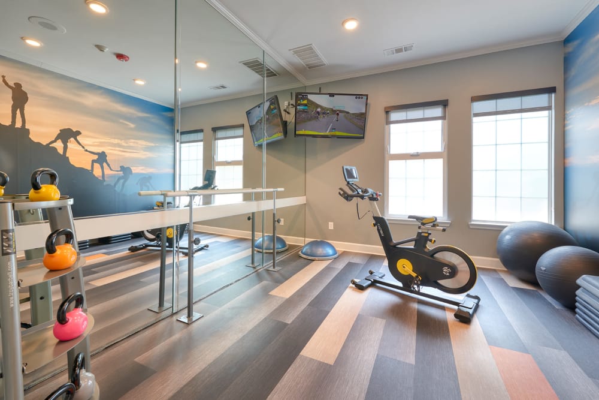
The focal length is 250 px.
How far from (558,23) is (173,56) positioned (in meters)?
4.07

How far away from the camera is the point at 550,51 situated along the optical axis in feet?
10.2

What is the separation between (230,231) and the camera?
2.96 metres

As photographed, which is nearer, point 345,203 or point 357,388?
point 357,388

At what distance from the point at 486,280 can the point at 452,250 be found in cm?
116

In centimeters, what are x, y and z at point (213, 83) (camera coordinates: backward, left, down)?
(-254, 86, -117)

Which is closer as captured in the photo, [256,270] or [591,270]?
[591,270]

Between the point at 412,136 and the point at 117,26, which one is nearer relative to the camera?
the point at 117,26

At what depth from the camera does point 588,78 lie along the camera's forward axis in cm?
262

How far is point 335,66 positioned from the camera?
12.8ft

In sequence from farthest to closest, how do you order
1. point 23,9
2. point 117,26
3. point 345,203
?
1. point 345,203
2. point 117,26
3. point 23,9

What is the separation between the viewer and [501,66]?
332 centimetres

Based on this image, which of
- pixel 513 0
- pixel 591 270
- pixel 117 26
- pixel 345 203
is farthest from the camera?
pixel 345 203

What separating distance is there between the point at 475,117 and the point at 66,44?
429 cm

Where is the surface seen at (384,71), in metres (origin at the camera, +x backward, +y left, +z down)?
(-3.92, -1.32, -1.98)

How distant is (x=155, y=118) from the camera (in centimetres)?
194

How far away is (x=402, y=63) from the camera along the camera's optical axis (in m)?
3.78

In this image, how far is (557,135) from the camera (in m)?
3.09

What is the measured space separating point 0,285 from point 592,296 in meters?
3.34

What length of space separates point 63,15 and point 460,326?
3.34m

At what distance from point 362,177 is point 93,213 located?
11.4 feet

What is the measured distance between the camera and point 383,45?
10.8 feet

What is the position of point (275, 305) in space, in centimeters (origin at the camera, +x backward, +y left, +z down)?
(-229, 21, 95)
